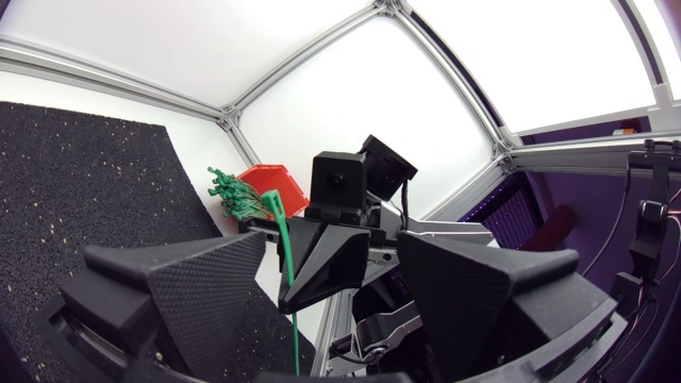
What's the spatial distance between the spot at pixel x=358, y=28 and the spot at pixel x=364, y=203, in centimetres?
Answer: 79.9 centimetres
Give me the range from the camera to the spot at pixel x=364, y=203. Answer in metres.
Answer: 0.210 metres
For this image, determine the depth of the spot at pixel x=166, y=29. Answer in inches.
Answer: 13.7 inches
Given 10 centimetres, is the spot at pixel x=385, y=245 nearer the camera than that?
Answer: no
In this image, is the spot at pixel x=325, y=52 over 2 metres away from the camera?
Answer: no
